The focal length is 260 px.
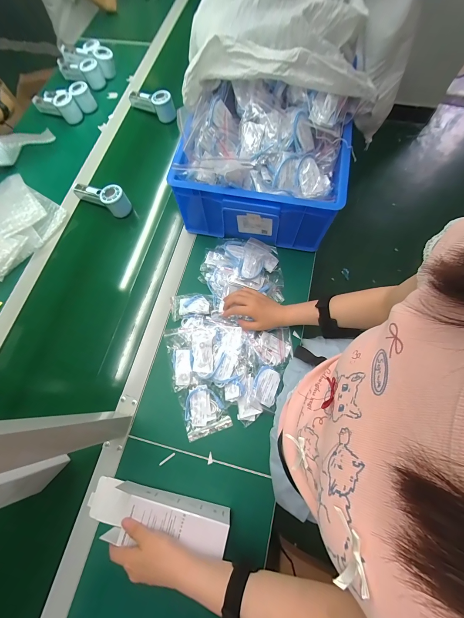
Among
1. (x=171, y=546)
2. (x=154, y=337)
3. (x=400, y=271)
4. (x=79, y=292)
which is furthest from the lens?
(x=400, y=271)

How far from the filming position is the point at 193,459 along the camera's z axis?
49.0cm

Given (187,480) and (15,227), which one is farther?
(15,227)

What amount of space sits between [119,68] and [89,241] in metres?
0.740

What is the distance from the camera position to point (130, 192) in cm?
72.2

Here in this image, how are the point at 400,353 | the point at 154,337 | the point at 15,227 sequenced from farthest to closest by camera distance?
the point at 15,227, the point at 154,337, the point at 400,353

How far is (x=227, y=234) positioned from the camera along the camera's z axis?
63.6cm

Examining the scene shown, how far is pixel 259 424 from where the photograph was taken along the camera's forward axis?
49.7cm

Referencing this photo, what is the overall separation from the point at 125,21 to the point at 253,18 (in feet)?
3.164

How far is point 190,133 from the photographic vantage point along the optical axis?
51.9cm

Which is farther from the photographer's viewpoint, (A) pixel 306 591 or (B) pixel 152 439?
(B) pixel 152 439

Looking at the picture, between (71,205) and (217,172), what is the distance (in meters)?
0.451

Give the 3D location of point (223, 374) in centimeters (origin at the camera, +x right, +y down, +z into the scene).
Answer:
(-1.6, 13.1, 51.8)

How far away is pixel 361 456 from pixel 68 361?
0.967 meters

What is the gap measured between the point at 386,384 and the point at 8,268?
0.790 meters

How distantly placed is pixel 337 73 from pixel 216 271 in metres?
0.416

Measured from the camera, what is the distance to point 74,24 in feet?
3.486

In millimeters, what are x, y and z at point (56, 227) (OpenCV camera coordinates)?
(-455, -211, 669)

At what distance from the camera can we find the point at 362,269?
1.485m

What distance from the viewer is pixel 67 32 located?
1103mm

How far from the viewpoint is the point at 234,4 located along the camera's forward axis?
1.474ft

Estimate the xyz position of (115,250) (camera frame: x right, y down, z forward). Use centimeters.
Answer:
(-40.8, -20.5, 90.5)

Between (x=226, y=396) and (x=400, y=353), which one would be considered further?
(x=226, y=396)
